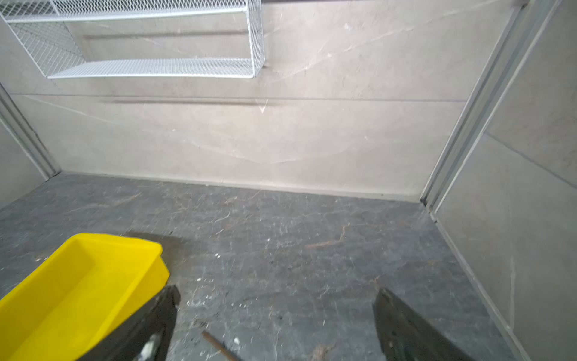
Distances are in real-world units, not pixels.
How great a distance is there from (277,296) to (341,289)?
4.49 inches

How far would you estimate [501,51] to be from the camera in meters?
0.369

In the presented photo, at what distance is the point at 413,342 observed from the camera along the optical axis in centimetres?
6.7

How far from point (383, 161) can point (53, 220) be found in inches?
32.09

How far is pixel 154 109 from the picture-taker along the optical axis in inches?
20.69

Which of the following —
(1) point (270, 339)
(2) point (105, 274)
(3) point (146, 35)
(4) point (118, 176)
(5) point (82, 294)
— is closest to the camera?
(1) point (270, 339)

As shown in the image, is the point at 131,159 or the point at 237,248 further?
the point at 131,159

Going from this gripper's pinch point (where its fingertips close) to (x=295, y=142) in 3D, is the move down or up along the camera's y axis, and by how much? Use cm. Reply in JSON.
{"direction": "up", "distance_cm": 14.0}

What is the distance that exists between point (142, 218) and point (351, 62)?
57.1 cm

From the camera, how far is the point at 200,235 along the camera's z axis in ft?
1.457

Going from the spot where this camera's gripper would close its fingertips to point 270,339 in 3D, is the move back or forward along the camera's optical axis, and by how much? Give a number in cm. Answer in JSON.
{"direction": "forward", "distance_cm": 20.6}

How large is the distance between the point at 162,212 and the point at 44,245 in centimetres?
22.7

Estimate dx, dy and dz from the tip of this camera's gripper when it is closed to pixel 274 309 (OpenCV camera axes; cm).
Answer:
(-0.4, 14.8, 23.8)

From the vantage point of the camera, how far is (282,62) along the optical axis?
1.411 ft

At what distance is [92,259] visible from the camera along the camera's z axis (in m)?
0.376

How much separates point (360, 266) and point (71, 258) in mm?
517

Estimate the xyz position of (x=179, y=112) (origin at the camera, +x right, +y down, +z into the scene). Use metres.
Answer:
(-0.254, -0.162, 0.521)

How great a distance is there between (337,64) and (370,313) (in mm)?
436

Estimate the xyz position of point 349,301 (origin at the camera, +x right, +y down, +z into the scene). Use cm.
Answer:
(12.1, 19.3, 34.1)

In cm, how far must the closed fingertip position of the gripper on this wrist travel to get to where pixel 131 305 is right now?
29.8

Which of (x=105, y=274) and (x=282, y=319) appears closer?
(x=282, y=319)

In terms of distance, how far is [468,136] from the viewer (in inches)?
17.20

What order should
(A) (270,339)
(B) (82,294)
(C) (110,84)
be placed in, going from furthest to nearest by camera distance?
(C) (110,84) > (B) (82,294) > (A) (270,339)

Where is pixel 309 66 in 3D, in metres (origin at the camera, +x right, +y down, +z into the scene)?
(0.068, -0.224, 0.427)

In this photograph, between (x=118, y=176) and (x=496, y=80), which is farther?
(x=118, y=176)

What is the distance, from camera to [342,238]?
44.1 centimetres

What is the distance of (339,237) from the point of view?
1.454 ft
